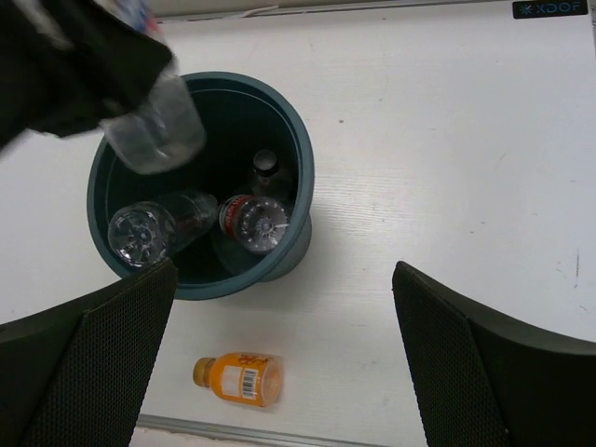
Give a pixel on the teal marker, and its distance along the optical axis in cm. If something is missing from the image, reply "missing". missing
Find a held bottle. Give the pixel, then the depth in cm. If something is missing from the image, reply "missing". (158, 126), 27.4 centimeters
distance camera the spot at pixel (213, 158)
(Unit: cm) In camera coordinates, the spot at pixel (213, 158) has a depth of 50.6 centimeters.
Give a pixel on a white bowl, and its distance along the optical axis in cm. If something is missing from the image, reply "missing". missing
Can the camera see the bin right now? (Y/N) Y
